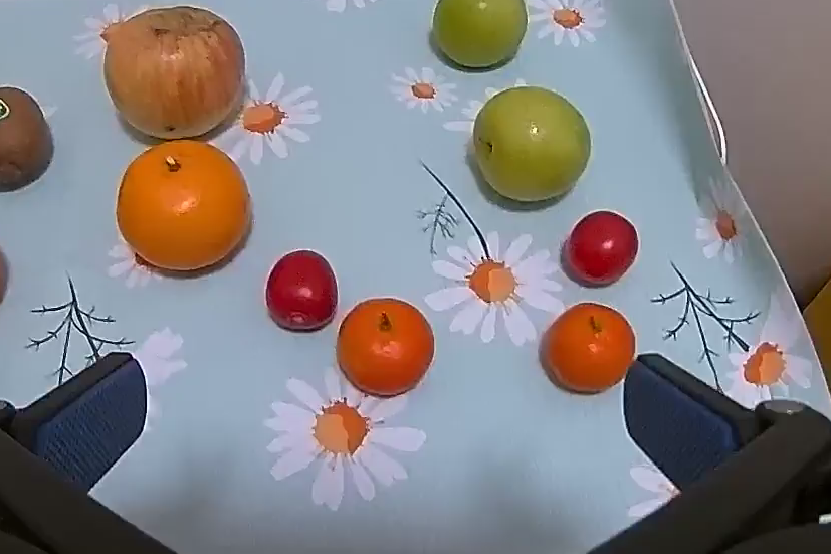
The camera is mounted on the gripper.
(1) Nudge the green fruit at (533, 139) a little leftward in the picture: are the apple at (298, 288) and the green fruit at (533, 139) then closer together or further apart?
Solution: Closer together.
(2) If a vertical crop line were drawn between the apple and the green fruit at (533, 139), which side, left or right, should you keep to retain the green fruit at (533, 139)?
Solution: Right.
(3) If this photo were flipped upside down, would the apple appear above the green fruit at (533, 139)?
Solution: Yes.
